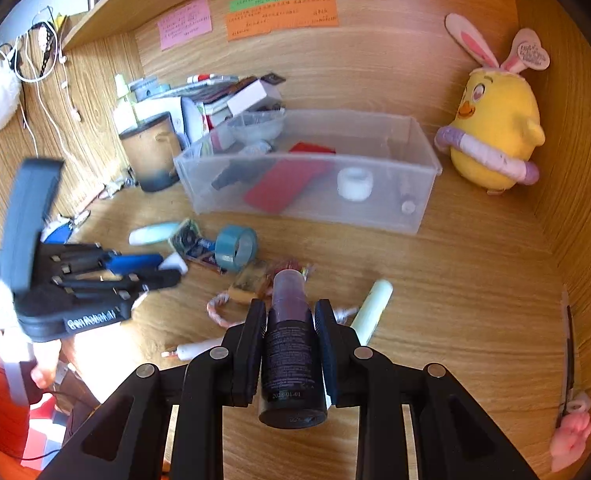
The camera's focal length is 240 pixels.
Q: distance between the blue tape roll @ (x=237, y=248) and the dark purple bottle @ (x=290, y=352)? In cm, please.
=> 11.8 centimetres
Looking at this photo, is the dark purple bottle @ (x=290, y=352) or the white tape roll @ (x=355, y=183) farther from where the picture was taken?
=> The white tape roll
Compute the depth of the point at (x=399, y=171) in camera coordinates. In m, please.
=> 0.177 metres
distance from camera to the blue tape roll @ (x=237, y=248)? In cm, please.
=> 18.9 centimetres
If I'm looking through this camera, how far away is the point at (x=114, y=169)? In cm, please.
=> 42.8 centimetres
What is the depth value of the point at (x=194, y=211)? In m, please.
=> 0.289 metres
